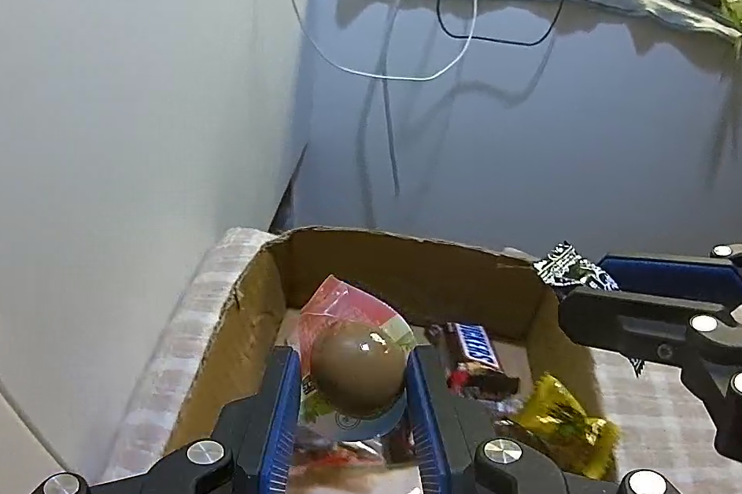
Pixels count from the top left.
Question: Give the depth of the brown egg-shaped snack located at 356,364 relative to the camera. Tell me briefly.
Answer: 111 mm.

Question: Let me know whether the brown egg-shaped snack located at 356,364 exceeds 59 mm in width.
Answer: No

